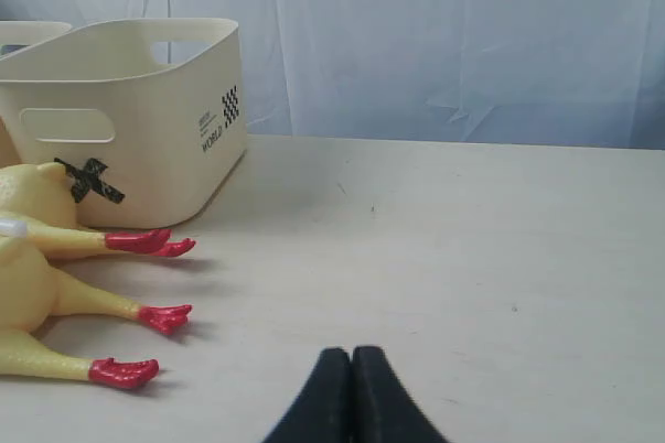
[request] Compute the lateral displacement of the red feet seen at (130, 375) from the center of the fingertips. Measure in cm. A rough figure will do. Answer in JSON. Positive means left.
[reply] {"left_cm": 14}
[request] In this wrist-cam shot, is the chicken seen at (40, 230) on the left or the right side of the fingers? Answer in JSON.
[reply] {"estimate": "left"}
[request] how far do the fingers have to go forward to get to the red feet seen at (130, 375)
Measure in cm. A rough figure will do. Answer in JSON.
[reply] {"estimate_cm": 19}
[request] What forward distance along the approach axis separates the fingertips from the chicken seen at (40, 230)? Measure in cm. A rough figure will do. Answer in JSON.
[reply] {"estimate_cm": 28}
